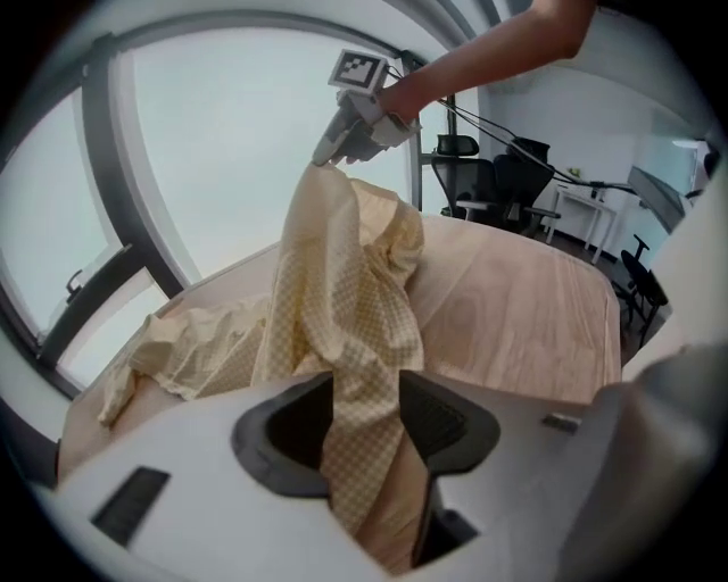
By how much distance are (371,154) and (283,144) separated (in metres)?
0.655

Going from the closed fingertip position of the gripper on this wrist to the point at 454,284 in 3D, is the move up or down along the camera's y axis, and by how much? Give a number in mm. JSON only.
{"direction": "up", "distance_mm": 60}

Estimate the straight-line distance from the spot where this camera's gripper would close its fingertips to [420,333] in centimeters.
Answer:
8.3

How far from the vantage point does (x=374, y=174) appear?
3.399 feet

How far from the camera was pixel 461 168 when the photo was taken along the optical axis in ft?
3.091

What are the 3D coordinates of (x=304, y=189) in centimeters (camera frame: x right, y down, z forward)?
(-9.3, -15.4, 23.4)

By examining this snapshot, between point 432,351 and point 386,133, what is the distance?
30.2 centimetres

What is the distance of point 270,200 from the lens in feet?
2.232

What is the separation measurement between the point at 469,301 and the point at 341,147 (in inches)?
11.94

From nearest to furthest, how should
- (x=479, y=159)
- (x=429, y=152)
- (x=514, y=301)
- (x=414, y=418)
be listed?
(x=414, y=418), (x=514, y=301), (x=479, y=159), (x=429, y=152)

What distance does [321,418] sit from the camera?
75mm

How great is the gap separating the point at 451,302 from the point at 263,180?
0.859m

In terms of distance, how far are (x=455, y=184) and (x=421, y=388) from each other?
128.7 centimetres

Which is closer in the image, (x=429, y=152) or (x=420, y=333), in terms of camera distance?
(x=420, y=333)

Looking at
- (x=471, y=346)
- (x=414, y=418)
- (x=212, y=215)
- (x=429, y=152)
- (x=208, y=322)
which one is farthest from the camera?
(x=429, y=152)

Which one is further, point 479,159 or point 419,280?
point 479,159

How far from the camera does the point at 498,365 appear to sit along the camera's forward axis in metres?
0.131

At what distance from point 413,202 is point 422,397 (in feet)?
5.213

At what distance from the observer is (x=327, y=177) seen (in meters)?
0.244

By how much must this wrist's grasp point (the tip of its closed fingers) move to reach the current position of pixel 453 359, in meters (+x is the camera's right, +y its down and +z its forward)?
(0.076, 0.014, 0.036)

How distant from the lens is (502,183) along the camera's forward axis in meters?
0.964

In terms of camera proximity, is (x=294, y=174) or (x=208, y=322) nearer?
(x=208, y=322)

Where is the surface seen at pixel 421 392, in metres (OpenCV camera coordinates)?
(0.027, 0.049, 0.072)

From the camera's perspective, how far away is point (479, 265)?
24.6 cm

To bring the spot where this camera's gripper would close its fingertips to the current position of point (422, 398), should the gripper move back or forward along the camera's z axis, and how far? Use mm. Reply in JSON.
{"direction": "back", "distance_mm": 40}

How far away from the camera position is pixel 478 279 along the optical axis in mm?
224

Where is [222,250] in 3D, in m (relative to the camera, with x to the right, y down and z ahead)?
(-0.626, -0.170, 0.616)
